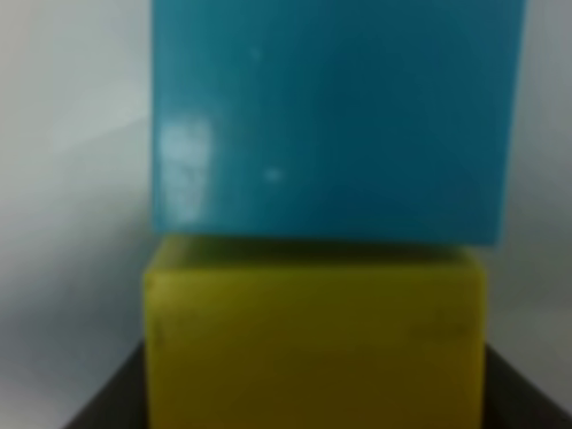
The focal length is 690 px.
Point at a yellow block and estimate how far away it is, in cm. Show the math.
Position in the image: (314, 355)
Edges: (145, 346), (484, 346)
Apparent span = 484 - 145 = 339 px
Physical span ~ 4.2 cm
Distance from the camera = focal length * physical span / apparent span = 690 * 4.2 / 339 = 8.5 cm
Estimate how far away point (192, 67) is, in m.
0.078
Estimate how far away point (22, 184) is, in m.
0.120
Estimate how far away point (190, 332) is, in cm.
8.4
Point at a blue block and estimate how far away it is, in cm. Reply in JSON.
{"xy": [337, 78], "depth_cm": 7.7}
